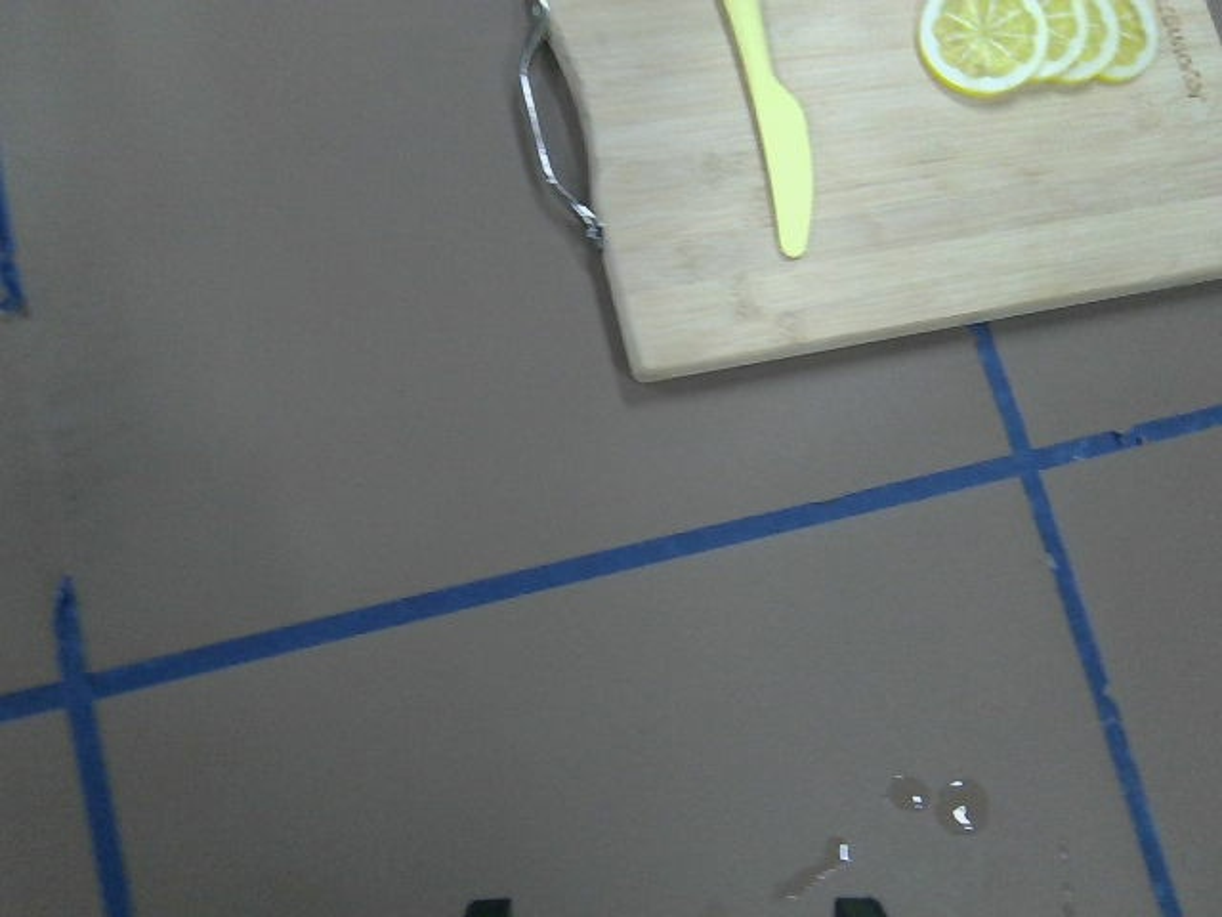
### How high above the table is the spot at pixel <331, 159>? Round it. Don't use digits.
zero centimetres

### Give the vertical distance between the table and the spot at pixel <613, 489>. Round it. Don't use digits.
zero centimetres

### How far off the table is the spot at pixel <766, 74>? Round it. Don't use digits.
two centimetres

